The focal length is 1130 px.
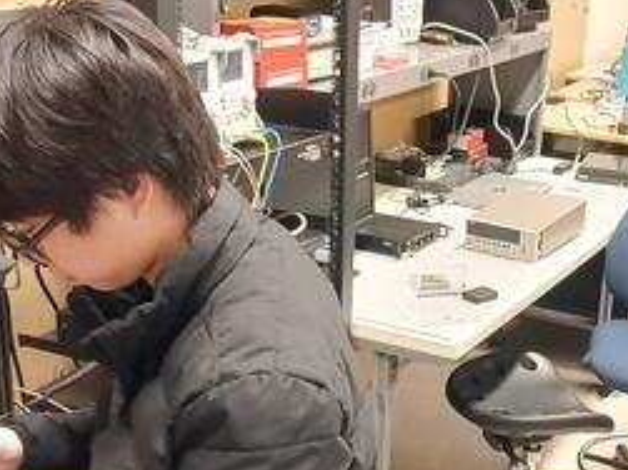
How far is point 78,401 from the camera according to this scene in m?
1.70

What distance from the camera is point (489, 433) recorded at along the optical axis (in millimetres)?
2461

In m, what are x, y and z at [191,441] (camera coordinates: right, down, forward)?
(-0.09, 0.16, 0.90)

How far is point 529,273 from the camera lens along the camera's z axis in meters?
2.79

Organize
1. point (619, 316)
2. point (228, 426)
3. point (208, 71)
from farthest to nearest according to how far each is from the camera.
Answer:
point (619, 316) > point (208, 71) > point (228, 426)

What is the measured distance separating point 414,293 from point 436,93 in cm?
150

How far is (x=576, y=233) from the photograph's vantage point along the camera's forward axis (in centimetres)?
313

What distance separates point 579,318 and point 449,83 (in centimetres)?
95

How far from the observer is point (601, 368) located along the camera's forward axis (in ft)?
9.00

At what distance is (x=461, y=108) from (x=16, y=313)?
2088 millimetres

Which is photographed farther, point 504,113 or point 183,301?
point 504,113

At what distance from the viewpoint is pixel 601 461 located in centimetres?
320

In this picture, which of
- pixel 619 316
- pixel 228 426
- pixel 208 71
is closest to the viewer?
pixel 228 426

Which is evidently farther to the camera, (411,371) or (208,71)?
(411,371)

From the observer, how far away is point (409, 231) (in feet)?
9.81

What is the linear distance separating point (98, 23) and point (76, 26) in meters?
0.02

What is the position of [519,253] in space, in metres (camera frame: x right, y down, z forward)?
(0.53, 0.05, 2.88)

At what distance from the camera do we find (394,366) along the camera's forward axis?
8.27 feet

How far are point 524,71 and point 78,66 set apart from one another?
319cm

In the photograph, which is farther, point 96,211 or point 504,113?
point 504,113

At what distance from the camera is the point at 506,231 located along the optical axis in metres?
2.89

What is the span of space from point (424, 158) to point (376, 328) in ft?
4.02

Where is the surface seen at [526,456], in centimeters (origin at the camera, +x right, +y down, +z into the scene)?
(48, 50, 248)
